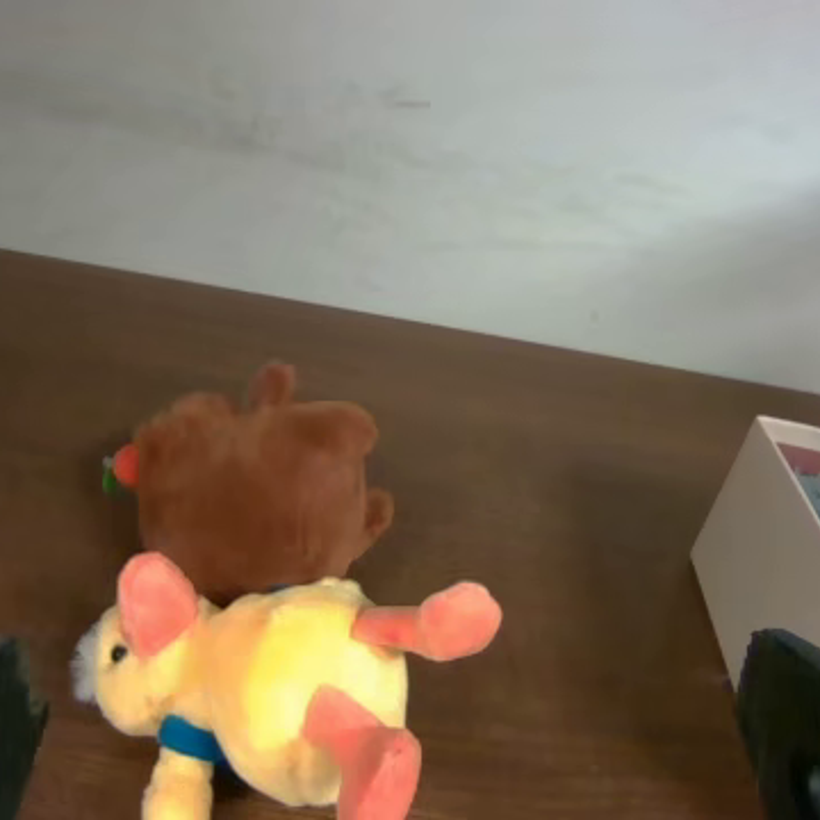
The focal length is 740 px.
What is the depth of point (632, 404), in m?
0.559
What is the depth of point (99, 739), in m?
0.261
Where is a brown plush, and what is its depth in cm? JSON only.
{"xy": [265, 515], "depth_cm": 29.0}
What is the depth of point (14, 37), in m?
0.541
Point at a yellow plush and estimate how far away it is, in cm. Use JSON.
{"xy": [265, 684], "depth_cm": 21.9}
